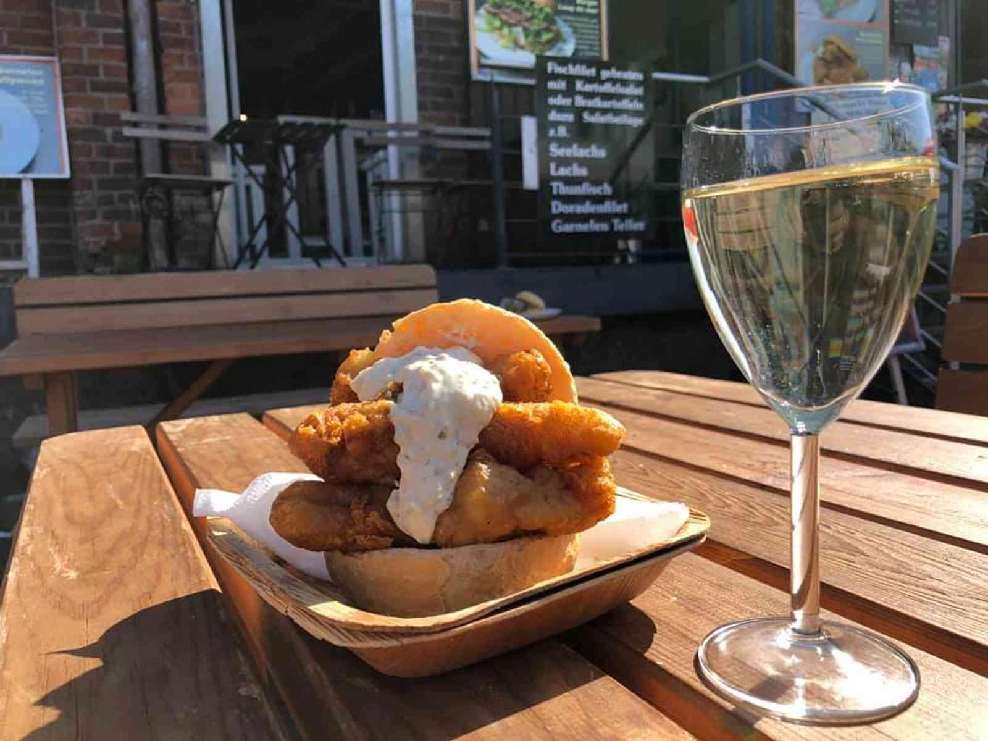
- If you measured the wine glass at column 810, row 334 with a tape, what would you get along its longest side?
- 18.9 centimeters
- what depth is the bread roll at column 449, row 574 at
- 36.8 centimeters
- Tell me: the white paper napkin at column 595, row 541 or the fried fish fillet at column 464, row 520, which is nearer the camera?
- The fried fish fillet
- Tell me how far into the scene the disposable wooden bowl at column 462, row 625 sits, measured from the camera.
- 33.9 centimeters
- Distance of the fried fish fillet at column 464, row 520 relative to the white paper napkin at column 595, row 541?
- 7.4 centimeters
